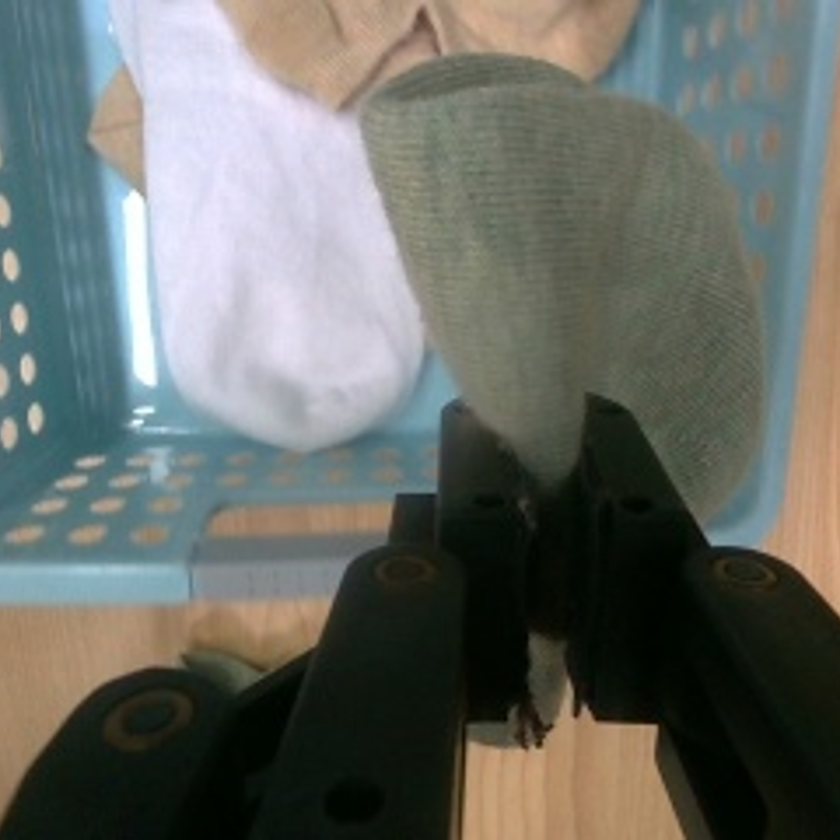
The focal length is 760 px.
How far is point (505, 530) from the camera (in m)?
0.078
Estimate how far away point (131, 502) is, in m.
0.207
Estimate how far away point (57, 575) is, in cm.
17.6
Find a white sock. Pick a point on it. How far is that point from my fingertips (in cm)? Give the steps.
Where the fingertips would meet: at (514, 463), depth ≈ 11.2 cm
White sock: at (292, 330), depth ≈ 22.4 cm
Ahead = object depth − fingertip depth = 22.4 − 11.2 = 11.2 cm
Right of the fingertips ≈ -5.6 cm
Down from the fingertips ≈ -3.3 cm
Total distance = √(ahead² + right² + down²) = √(11.2² + (-5.6)² + (-3.3)²) = 12.9 cm
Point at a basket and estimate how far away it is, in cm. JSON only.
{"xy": [54, 477], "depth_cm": 21.9}
